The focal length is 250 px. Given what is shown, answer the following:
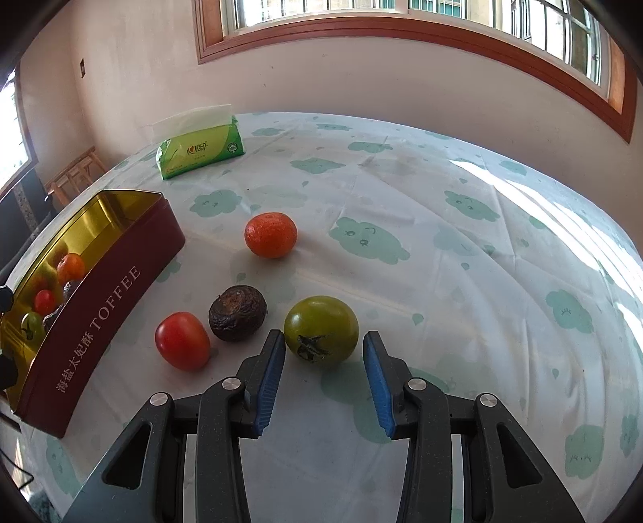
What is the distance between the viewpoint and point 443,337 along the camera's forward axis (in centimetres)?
13.5

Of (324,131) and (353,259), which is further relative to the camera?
(324,131)

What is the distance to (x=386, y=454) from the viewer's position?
0.094 metres

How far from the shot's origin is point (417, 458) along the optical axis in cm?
4.7

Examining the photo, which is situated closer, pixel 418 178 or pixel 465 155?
pixel 418 178

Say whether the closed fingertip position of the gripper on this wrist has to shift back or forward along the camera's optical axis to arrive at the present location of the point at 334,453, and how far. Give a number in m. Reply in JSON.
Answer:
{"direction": "back", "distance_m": 0.032}

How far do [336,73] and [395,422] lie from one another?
2.617 feet

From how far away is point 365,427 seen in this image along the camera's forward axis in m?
0.105

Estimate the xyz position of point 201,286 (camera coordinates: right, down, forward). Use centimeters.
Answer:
(-8.9, 1.0, 16.8)

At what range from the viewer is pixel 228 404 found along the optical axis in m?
0.067

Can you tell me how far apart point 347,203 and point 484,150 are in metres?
0.356

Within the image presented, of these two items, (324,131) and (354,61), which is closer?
(324,131)

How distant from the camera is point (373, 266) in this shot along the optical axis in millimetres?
174

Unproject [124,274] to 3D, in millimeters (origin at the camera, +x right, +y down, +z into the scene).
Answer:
(-148, 2, 142)

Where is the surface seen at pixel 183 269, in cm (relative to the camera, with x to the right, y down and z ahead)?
(-11.4, -0.2, 18.0)

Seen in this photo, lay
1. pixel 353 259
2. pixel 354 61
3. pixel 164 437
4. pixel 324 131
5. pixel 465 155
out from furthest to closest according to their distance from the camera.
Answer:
pixel 354 61 → pixel 324 131 → pixel 465 155 → pixel 353 259 → pixel 164 437

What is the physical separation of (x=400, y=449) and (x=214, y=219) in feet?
0.774

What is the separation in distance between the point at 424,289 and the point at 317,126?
0.378m

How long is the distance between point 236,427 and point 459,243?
203 mm

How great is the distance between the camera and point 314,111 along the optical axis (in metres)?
0.674

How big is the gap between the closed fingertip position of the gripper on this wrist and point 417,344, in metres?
0.055

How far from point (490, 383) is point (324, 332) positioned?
10.5 centimetres

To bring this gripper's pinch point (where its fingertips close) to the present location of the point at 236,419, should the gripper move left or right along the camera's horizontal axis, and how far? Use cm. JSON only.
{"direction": "left", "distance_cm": 2.8}

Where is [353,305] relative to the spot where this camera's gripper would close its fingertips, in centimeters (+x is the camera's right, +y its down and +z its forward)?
(1.8, -1.6, 2.4)

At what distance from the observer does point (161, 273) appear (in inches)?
7.01

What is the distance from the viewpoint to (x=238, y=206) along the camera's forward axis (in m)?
0.231

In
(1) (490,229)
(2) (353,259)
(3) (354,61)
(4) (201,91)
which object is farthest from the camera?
(4) (201,91)
